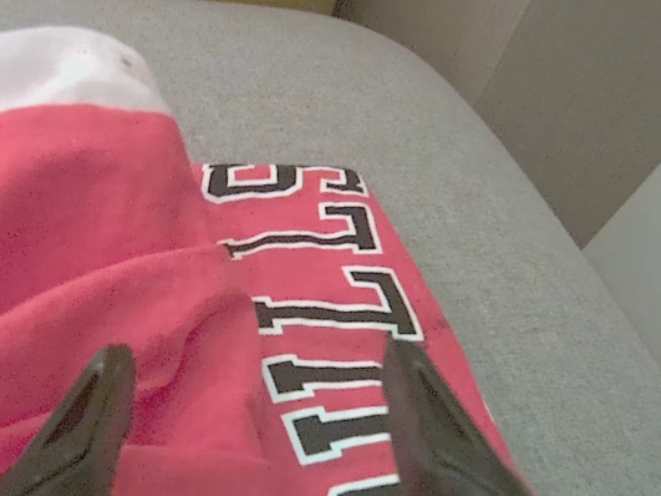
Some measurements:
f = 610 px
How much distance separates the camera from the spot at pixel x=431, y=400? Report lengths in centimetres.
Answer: 9 centimetres
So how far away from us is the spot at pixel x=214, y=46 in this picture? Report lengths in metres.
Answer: 0.32 metres
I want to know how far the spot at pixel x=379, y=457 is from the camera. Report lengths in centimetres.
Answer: 15 centimetres
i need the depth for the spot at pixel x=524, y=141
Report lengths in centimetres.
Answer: 47 centimetres
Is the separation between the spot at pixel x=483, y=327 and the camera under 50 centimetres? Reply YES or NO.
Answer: YES
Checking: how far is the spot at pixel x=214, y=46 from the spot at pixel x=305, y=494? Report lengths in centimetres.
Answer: 25 centimetres
